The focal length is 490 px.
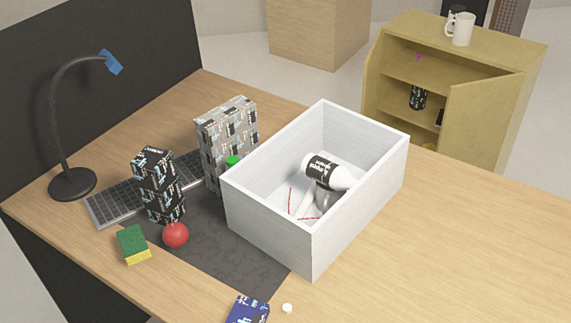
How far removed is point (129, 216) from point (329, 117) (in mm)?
576

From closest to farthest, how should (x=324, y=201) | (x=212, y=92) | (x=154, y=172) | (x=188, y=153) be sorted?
(x=154, y=172)
(x=324, y=201)
(x=188, y=153)
(x=212, y=92)

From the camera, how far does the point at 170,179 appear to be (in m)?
1.130

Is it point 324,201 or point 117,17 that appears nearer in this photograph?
point 324,201

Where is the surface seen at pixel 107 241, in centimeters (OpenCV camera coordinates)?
(-42.9, 19.4, 117.4)

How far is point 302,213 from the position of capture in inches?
46.42

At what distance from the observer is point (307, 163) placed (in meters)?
1.149

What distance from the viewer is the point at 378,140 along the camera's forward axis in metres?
1.217

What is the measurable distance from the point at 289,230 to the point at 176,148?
0.570 metres

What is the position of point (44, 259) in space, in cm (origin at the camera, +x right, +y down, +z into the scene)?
(-73.3, 29.9, 147.8)

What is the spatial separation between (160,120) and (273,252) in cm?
66.0

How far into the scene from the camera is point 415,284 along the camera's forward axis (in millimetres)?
1050

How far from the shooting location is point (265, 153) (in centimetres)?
116.1

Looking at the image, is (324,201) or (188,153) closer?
(324,201)

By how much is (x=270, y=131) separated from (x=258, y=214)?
0.468 m

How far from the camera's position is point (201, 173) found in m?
1.315

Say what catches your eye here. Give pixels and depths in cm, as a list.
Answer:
- bottle (327,172): 111.8 cm
- box (158,185): 109.4 cm

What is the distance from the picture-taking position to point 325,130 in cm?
132.9
